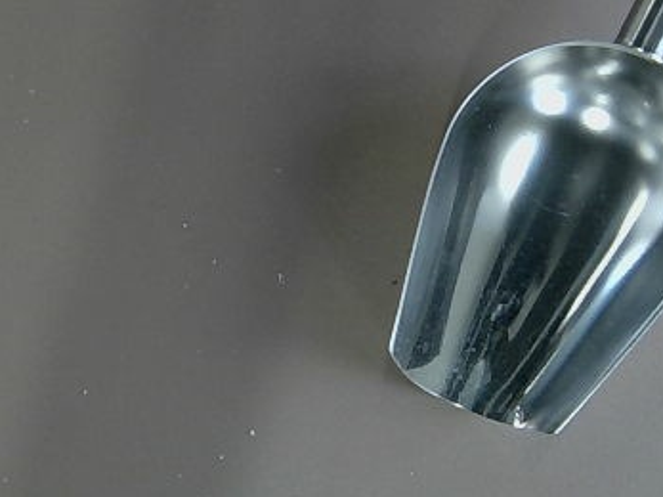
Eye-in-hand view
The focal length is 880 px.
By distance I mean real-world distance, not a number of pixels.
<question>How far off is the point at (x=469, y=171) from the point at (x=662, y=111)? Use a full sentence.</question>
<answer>A string stretched from the point at (x=662, y=111) to the point at (x=469, y=171) would measure 6.7cm.</answer>
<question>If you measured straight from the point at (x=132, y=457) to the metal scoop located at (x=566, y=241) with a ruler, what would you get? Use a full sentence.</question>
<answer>The estimated distance from the metal scoop located at (x=566, y=241) to the point at (x=132, y=457) is 19.2cm.</answer>
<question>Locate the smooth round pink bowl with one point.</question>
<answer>I can't find the smooth round pink bowl in this picture.</answer>
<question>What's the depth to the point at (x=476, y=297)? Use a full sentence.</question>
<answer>Judging by eye, the point at (x=476, y=297) is 32.8cm from the camera.</answer>
